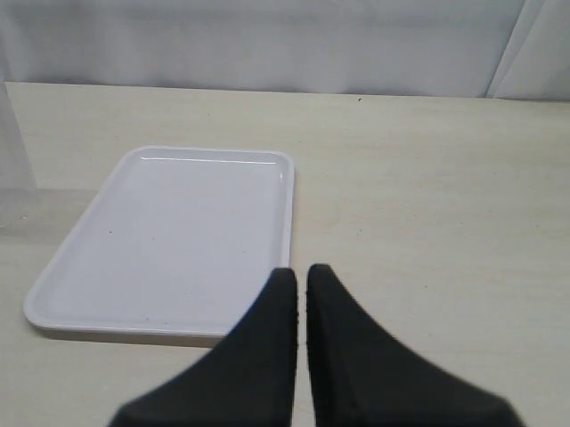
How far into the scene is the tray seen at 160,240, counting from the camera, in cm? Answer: 41 centimetres
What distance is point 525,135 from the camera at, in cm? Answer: 62 centimetres
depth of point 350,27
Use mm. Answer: 657 millimetres
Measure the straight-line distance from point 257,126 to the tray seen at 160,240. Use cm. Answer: 26 centimetres
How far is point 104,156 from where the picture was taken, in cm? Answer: 54 centimetres
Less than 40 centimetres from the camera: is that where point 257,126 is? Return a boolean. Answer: false
